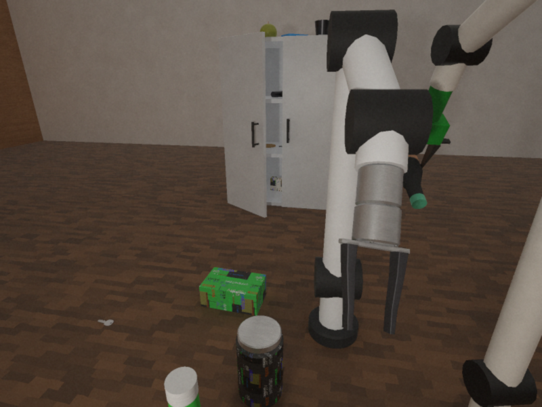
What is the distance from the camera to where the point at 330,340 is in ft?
2.311

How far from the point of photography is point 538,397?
60.3cm

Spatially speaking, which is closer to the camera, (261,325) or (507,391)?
(507,391)

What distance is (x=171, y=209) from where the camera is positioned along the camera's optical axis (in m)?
1.487

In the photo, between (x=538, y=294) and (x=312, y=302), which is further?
(x=312, y=302)

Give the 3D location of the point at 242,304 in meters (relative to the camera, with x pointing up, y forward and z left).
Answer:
(-0.259, 0.813, 0.074)

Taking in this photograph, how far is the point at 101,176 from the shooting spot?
2.007 m

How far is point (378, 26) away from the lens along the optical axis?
1.551ft

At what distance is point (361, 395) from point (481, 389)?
8.73 inches

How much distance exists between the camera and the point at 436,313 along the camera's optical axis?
82.3 centimetres

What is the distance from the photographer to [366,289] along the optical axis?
0.918m

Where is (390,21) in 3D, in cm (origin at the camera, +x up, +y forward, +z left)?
(27.2, 47.2, -17.9)

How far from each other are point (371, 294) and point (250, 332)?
1.518ft

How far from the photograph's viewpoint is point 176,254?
1.109m

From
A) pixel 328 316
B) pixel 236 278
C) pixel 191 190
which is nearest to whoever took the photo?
pixel 328 316

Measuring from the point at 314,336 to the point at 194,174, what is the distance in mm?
1522

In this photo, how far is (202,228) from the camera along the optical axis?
51.23 inches

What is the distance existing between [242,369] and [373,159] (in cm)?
42.4

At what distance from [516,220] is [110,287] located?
62.83 inches

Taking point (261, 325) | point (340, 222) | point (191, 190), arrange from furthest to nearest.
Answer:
point (191, 190), point (340, 222), point (261, 325)

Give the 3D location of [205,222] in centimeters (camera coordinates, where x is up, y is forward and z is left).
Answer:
(-8.0, 135.7, 28.1)

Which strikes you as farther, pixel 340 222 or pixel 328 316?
pixel 328 316

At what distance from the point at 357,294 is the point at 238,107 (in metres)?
0.939
